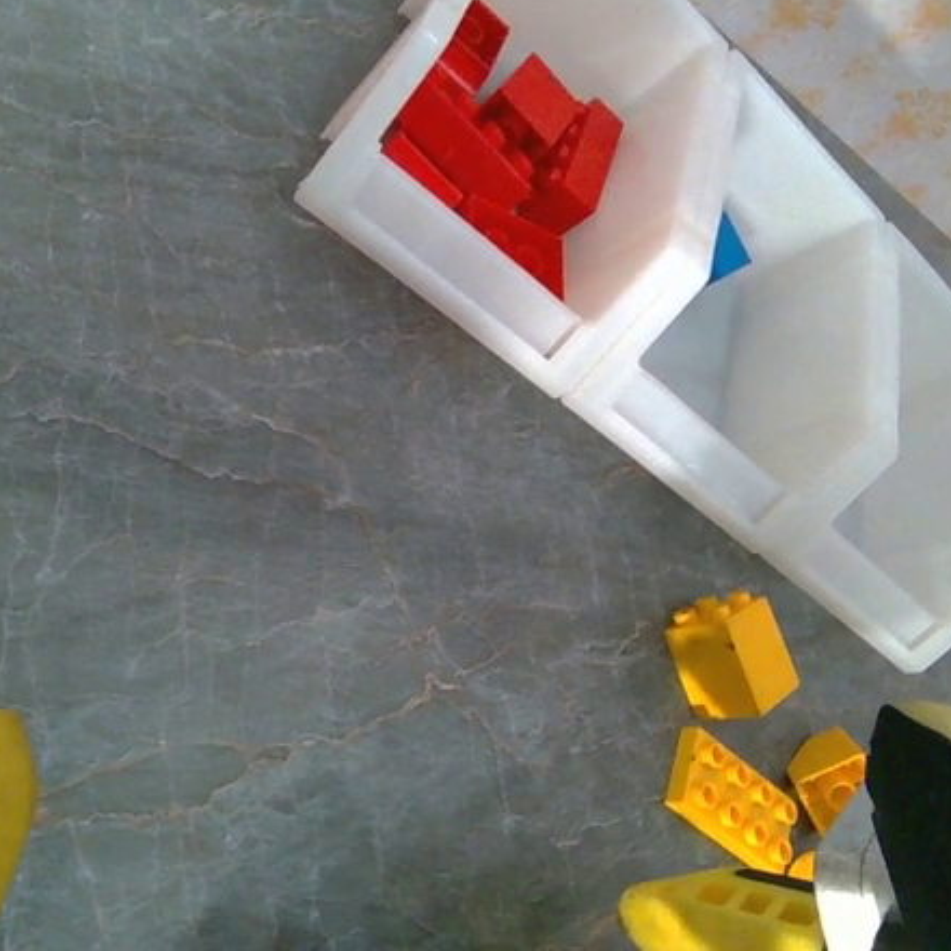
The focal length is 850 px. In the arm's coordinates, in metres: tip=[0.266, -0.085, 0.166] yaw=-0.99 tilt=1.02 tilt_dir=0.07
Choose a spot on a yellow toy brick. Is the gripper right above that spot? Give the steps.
Yellow toy brick: pixel (735, 668)
Where the gripper would land: (64, 767)
Error right in the picture ≈ 0.235 m
Error up in the picture ≈ 0.036 m
Picture right, in the arm's axes = (cos(yaw), sin(yaw)) = (cos(-0.99), sin(-0.99)) = (0.549, -0.836)
Picture up, in the arm's axes = (-sin(yaw), cos(yaw)) = (0.836, 0.549)
Move = error right × picture right + error up × picture up = 0.235 × (0.549, -0.836) + 0.036 × (0.836, 0.549) = (0.159, -0.177) m
Target = tip + move = (0.266, -0.085) + (0.159, -0.177) = (0.425, -0.262) m
Distance to move = √(0.159² + (-0.177)²) = 0.238 m
Lined up (within 0.02 m)? 0.238 ≥ 0.02, so no
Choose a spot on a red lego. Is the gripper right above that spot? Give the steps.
Red lego: pixel (539, 249)
Where the gripper would land: (64, 767)
Error right in the picture ≈ 0.144 m
Error up in the picture ≈ 0.192 m
Picture right, in the arm's axes = (cos(yaw), sin(yaw)) = (cos(-0.99), sin(-0.99)) = (0.549, -0.836)
Picture up, in the arm's axes = (-sin(yaw), cos(yaw)) = (0.836, 0.549)
Move = error right × picture right + error up × picture up = 0.144 × (0.549, -0.836) + 0.192 × (0.836, 0.549) = (0.240, -0.015) m
Target = tip + move = (0.266, -0.085) + (0.240, -0.015) = (0.506, -0.100) m
Distance to move = √(0.240² + (-0.015)²) = 0.240 m
Lined up (within 0.02 m)? 0.240 ≥ 0.02, so no
